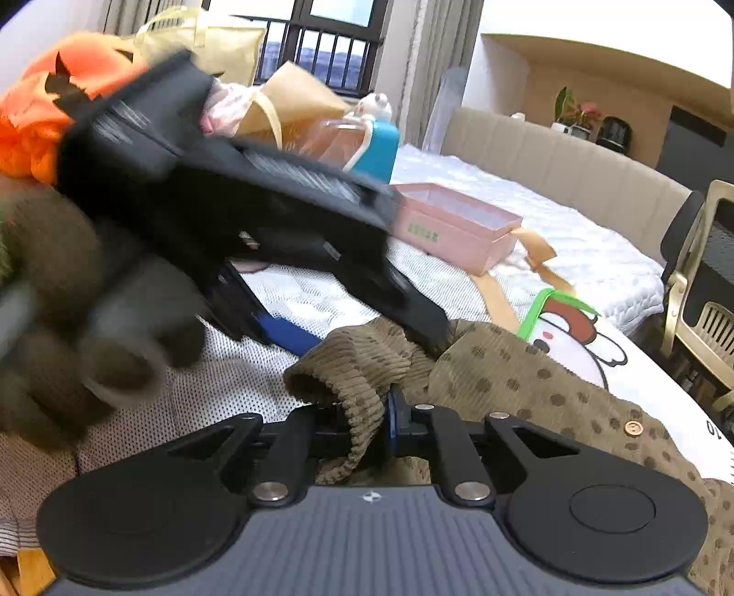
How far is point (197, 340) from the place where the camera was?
135 millimetres

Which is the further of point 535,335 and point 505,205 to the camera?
point 505,205

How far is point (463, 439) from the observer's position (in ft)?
0.25

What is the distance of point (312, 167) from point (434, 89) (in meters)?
2.71

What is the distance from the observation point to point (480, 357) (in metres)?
0.22

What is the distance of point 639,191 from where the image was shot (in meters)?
0.97

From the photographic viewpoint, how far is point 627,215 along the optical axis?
103.5cm

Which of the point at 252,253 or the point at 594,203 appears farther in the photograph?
the point at 594,203

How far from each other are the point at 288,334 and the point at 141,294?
113 millimetres

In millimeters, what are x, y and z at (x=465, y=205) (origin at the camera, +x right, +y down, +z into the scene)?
(169, -196, 593)

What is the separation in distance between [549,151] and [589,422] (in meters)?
1.52

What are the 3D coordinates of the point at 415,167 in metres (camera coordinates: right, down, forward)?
(0.155, -0.528, 1.164)

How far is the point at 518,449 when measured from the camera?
6.7 cm

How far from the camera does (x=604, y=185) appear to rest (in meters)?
1.10

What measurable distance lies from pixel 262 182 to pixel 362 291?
0.184 ft

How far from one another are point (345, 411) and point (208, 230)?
0.270ft

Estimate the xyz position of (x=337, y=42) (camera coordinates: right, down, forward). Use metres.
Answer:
(-0.256, -1.940, 1.890)

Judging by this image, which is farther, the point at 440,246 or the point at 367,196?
the point at 440,246

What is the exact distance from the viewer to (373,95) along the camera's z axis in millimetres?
473

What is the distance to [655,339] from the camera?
0.81 metres

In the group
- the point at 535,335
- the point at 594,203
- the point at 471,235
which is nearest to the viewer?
the point at 535,335

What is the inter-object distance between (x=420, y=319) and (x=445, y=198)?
52.7cm

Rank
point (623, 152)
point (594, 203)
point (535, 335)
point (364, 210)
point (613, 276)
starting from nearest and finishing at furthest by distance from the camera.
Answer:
1. point (364, 210)
2. point (535, 335)
3. point (613, 276)
4. point (594, 203)
5. point (623, 152)
